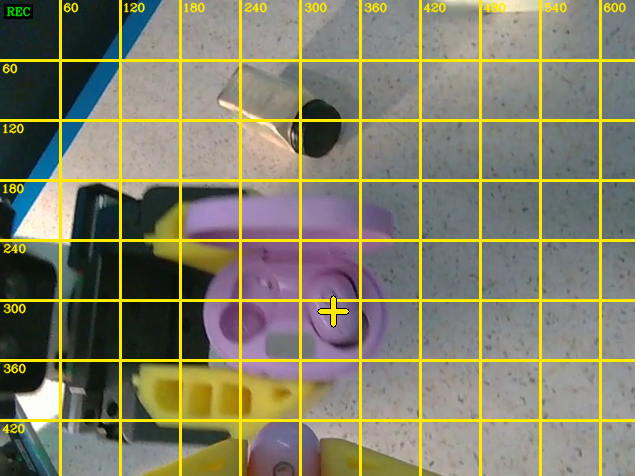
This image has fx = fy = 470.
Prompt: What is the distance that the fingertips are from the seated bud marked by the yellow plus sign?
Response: 2.2in

